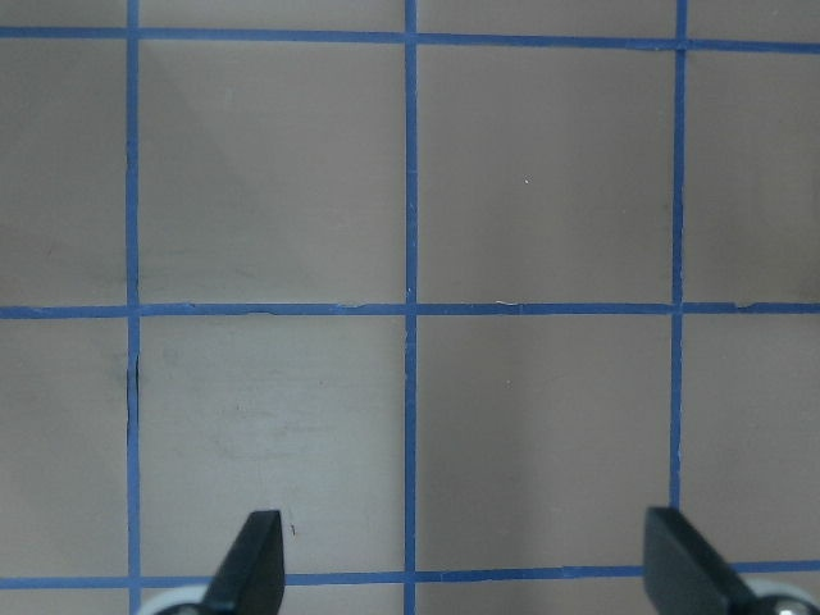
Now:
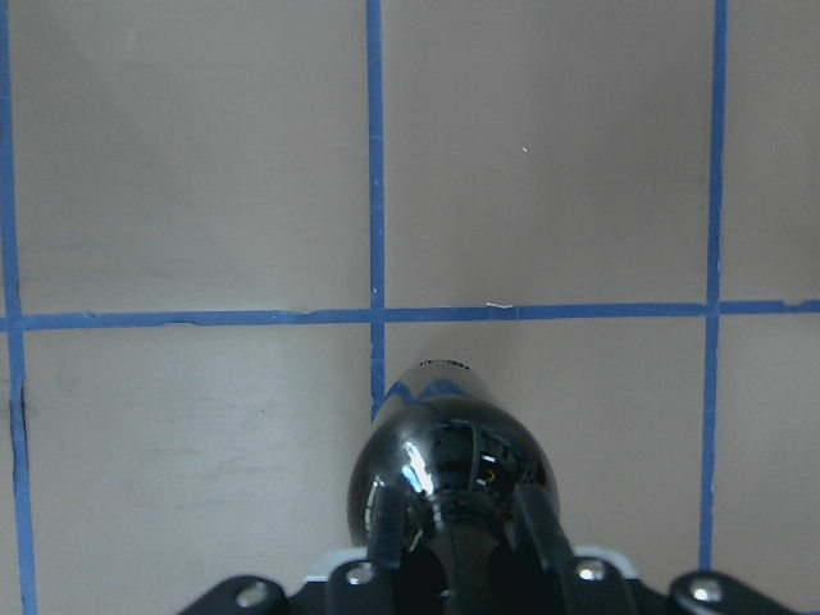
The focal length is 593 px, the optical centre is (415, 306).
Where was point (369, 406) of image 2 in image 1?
[403, 381]
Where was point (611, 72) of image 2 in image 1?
[595, 123]
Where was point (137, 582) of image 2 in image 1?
[218, 517]
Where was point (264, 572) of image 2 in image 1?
[317, 512]
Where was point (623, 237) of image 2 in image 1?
[605, 251]
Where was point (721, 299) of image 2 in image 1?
[684, 300]
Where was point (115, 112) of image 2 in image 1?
[216, 151]
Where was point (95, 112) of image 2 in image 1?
[200, 151]
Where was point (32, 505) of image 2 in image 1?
[140, 453]
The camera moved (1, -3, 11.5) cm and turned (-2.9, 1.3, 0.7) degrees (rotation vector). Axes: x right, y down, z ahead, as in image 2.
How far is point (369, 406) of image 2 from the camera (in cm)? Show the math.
In image 1: (403, 381)
Lens distortion: small
Without the rotation = (403, 381) rotated by (2.9, -1.3, -0.7) degrees = (390, 351)
Shift in y = 351 - 406 = -55 px
Pixels from centre = 351 - 306 = 45 px
Depth = (focal length · move down - pixels from centre · move ahead) / shift = (593 · (-3) - 45 · 11.5) / (-55) = (-1779 - 517.5) / (-55) = -2296.5 / (-55) = 41.8 cm
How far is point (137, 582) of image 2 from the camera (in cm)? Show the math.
In image 1: (218, 517)
Lens distortion: small
Without the rotation = (218, 517) rotated by (2.9, -1.3, -0.7) degrees = (209, 488)
Shift in y = 488 - 582 = -94 px
Pixels from centre = 488 - 306 = 182 px
Depth = (focal length · move down - pixels from centre · move ahead) / shift = (593 · (-3) - 182 · 11.5) / (-94) = (-1779 - 2093) / (-94) = -3872 / (-94) = 41.2 cm
